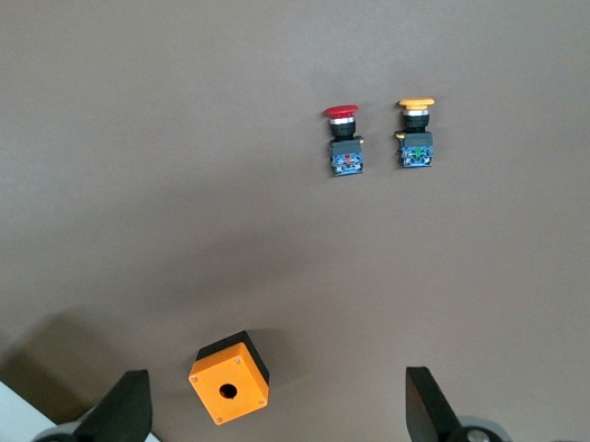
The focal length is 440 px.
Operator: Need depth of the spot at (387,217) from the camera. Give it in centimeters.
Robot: 54
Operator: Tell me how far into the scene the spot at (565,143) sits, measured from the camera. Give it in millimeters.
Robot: 518
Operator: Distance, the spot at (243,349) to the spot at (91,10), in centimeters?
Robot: 43
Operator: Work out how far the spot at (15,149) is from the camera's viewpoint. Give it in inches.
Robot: 20
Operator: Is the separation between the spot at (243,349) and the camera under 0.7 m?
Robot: yep
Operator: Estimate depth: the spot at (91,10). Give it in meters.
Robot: 0.48
